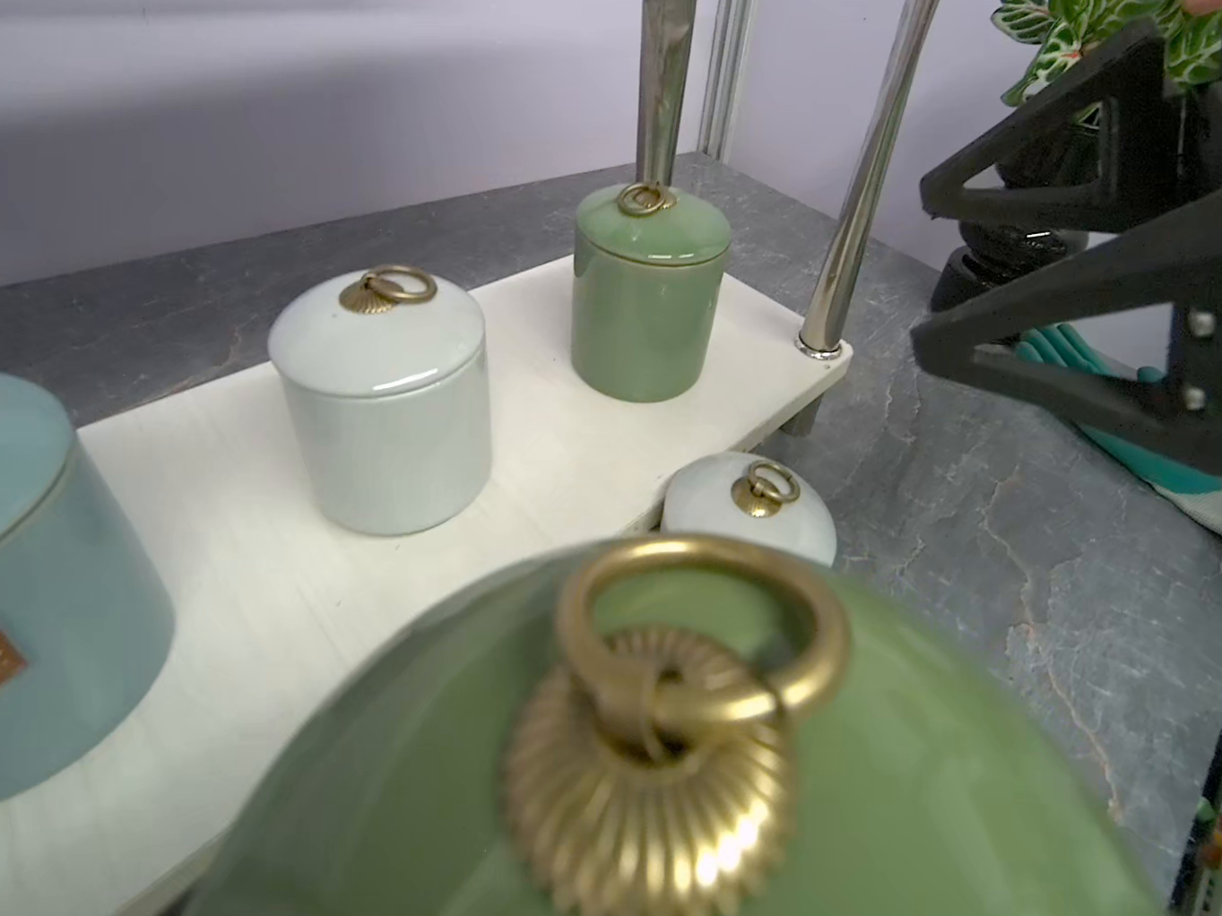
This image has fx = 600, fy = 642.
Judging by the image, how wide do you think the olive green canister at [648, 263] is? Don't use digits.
Seven centimetres

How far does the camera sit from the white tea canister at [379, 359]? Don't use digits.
Twenty-one centimetres

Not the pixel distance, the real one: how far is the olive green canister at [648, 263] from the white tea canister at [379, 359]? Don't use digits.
Thirteen centimetres

